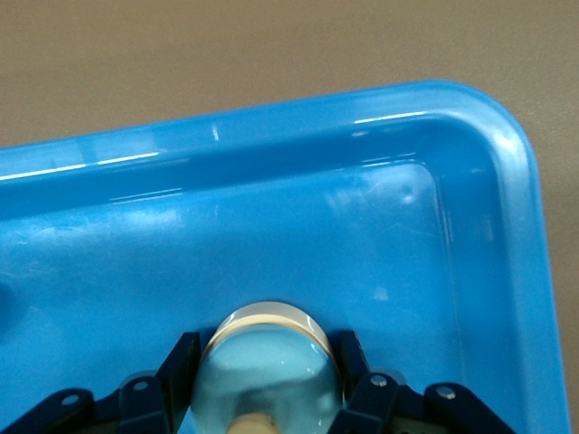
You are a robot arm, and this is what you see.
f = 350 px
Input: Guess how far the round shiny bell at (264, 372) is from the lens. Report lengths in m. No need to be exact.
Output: 0.12 meters.
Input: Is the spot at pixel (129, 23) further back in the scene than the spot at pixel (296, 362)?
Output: Yes.
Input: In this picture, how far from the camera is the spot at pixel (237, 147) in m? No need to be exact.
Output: 0.12 meters.
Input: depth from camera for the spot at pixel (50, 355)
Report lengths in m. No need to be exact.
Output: 0.16 meters.
